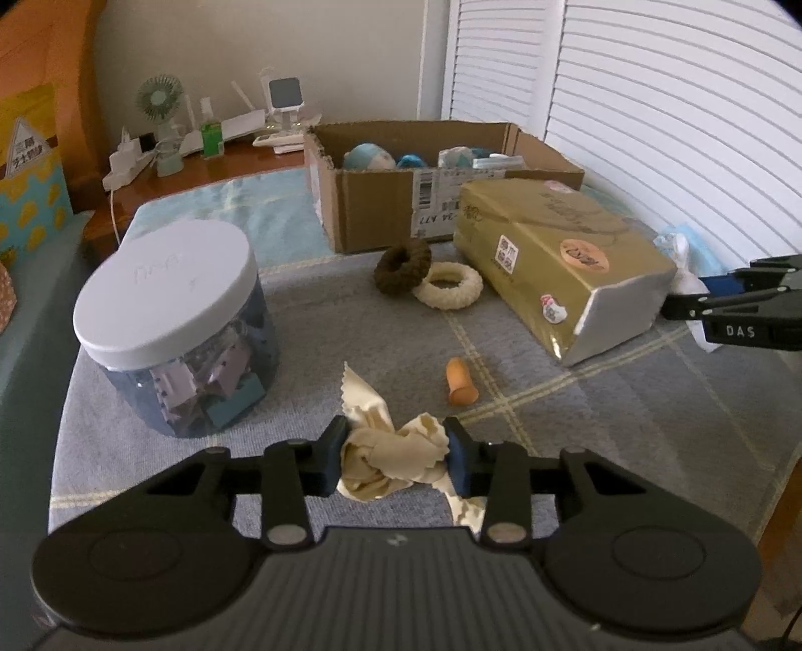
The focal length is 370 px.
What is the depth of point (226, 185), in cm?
37.5
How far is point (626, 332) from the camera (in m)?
0.207
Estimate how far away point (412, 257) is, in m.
0.227
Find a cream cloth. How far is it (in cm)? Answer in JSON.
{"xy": [382, 459], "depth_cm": 12.4}
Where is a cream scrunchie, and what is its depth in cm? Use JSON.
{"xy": [457, 297], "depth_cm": 22.7}
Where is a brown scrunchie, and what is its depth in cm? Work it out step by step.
Location: (402, 267)
Endpoints: (374, 279), (431, 257)
Size in the image = √((431 − 374)² + (279 − 257)²) = 61 px
Actual size ≈ 3.8 cm
Depth = focal length × actual size / size in the image = 370 × 3.8 / 61 = 23.0 cm
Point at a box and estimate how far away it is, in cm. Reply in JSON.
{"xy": [586, 281], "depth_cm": 16.6}
